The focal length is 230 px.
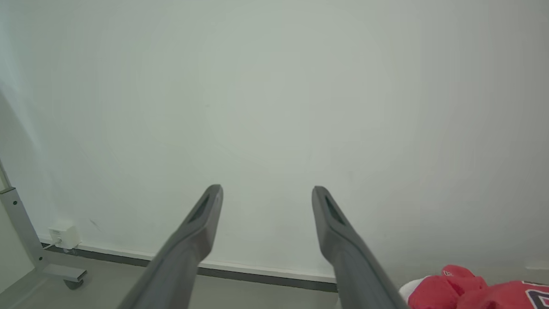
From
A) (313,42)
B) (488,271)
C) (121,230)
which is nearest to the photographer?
(313,42)

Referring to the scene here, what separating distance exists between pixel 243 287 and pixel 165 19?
2.727 ft

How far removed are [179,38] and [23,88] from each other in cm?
57.6

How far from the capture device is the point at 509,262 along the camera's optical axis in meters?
0.598

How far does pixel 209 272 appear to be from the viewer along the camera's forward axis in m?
0.787

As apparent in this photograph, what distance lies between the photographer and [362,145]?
57.6 cm

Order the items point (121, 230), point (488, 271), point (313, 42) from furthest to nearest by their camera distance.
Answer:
point (121, 230)
point (488, 271)
point (313, 42)

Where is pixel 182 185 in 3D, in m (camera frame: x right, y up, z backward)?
(-0.289, -0.096, -0.694)

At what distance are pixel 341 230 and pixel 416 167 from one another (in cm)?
59.1

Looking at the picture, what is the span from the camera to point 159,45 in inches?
23.10

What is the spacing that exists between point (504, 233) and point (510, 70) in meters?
0.423

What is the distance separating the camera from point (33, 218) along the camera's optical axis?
0.845m

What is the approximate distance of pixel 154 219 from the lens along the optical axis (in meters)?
0.754

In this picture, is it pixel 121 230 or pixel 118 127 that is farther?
pixel 121 230

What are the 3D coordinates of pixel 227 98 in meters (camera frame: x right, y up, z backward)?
(-0.122, 0.143, -0.598)

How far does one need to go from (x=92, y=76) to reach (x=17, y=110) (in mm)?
358

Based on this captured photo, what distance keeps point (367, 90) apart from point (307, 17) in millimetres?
207

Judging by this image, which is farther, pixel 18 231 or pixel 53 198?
pixel 53 198

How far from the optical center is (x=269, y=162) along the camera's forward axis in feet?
2.065

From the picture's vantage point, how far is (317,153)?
601 mm

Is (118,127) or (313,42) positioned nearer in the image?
(313,42)

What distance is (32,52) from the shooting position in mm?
643

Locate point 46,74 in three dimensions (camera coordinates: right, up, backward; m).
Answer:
(-0.682, 0.242, -0.657)
